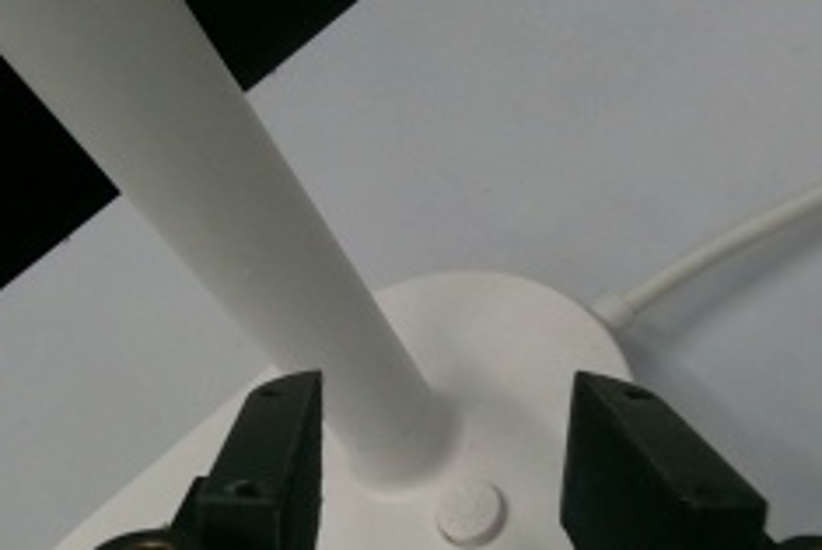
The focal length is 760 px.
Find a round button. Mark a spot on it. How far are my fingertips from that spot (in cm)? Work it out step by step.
Where the fingertips would meet: at (429, 419), depth ≈ 11.2 cm
Round button: at (470, 513), depth ≈ 15.6 cm
Forward = object depth - fingertip depth = 15.6 - 11.2 = 4.4 cm
Right of the fingertips ≈ 1.2 cm
Down from the fingertips ≈ 2.2 cm
Total distance = sqrt(forward^2 + right^2 + down^2) = sqrt(4.4^2 + 1.2^2 + 2.2^2) = 5.1 cm
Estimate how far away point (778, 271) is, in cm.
19.7
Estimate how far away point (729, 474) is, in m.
0.075
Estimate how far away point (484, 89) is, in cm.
29.6
